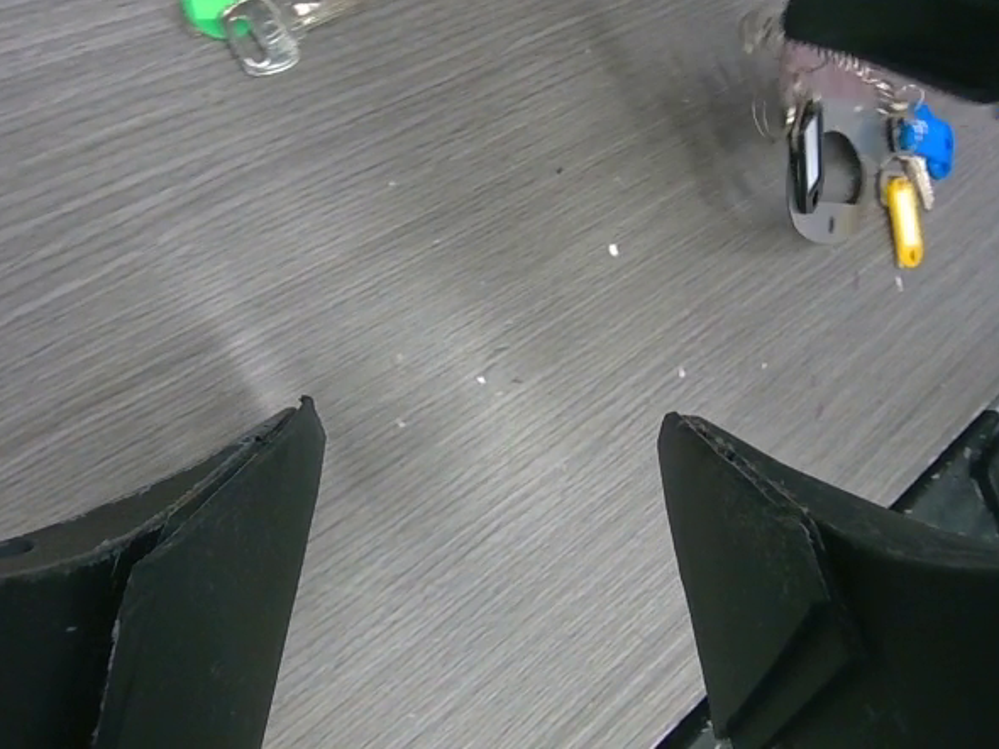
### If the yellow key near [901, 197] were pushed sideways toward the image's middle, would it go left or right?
Left.

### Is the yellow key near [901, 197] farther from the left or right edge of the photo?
Left.

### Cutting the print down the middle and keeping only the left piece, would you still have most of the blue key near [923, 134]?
No.

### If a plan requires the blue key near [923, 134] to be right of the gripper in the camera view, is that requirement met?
Yes.

